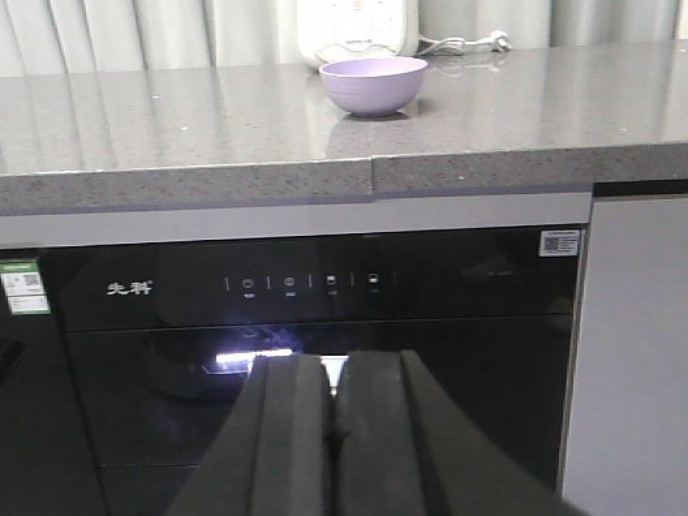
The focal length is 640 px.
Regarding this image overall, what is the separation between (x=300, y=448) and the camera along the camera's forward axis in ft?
0.290

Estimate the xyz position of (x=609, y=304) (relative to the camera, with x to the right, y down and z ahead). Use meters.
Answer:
(0.293, 0.051, 0.727)

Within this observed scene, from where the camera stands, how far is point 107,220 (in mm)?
703

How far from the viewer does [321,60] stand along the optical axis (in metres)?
1.063

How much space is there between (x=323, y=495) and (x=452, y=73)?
1.025 m

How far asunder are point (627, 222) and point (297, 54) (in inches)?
29.79

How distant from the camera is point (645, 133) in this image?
0.672 m

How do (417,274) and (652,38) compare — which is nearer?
(417,274)

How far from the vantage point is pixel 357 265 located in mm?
725

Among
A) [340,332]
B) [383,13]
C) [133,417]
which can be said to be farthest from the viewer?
[383,13]

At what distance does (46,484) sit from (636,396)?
75.4 cm

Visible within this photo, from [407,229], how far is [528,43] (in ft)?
2.267

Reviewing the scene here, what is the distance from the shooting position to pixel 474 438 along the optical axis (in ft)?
0.292

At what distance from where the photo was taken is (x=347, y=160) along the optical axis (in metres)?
0.654

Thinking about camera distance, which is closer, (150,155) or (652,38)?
(150,155)

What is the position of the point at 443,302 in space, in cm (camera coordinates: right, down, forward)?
(11.4, 5.1, 74.1)

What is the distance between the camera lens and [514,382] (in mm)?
781

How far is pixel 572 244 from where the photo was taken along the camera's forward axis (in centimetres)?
70.3

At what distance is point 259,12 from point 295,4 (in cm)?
7.4

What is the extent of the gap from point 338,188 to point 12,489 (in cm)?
61.3

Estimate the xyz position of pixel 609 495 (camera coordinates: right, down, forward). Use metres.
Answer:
(0.333, 0.298, 0.839)

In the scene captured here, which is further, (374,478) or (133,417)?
(133,417)

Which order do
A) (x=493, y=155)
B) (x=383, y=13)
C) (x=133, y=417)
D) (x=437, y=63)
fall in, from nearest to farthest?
1. (x=493, y=155)
2. (x=133, y=417)
3. (x=383, y=13)
4. (x=437, y=63)
